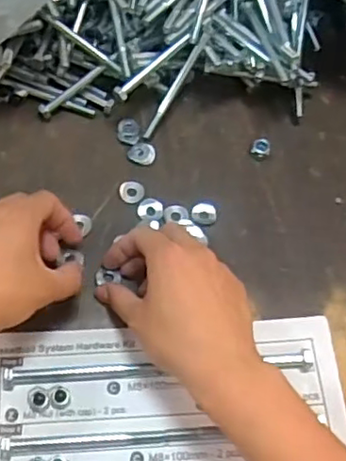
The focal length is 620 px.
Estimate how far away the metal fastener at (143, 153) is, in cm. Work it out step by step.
Opposite edges: (127, 153), (156, 153)
Actual span ≈ 2.5 cm
Apparent span = 156 - 127 = 29 px
Depth = focal length × actual span / apparent span = 620 × 2.5 / 29 = 53.4 cm
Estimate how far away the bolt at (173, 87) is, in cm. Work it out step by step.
Opposite edges: (208, 34), (143, 140)
Actual span ≈ 10.4 cm
Apparent span = √((208 - 143)² + (140 - 34)²) = 124 px
Depth = focal length × actual span / apparent span = 620 × 10.4 / 124 = 52.0 cm
